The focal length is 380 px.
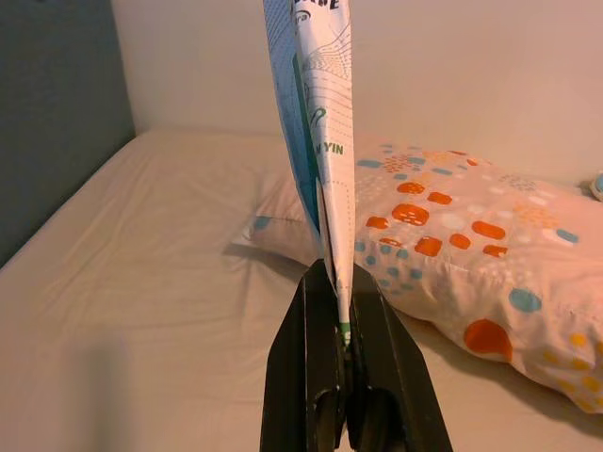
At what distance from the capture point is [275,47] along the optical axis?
112mm

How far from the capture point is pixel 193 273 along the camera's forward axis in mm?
642

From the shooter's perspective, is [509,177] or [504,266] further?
[509,177]

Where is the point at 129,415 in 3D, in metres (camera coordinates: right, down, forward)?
(-0.206, 0.231, 0.457)

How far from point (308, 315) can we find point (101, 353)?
543mm

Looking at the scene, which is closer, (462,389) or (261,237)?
(462,389)

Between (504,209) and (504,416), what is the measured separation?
0.258m

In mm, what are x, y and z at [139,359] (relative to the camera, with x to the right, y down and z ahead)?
(-217, 184, 515)

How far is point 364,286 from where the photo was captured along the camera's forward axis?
0.275 feet

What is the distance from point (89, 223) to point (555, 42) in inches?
41.13

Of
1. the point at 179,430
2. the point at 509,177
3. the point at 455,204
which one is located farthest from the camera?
the point at 509,177

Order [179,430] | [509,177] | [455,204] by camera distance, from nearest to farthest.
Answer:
[179,430] → [455,204] → [509,177]

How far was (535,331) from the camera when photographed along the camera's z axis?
0.421 m

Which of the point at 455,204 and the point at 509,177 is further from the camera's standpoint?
the point at 509,177

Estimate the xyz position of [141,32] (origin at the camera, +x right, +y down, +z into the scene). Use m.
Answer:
(-0.372, -0.440, 0.891)

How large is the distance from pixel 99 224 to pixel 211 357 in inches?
14.88

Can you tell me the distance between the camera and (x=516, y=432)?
17.63 inches

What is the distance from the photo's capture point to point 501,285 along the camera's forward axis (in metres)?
0.441

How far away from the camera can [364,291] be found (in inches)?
3.25

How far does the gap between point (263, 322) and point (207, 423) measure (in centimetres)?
15.3

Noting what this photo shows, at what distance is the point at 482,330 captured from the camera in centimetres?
45.2

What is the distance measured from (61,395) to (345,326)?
534mm

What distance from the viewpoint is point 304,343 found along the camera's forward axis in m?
0.072
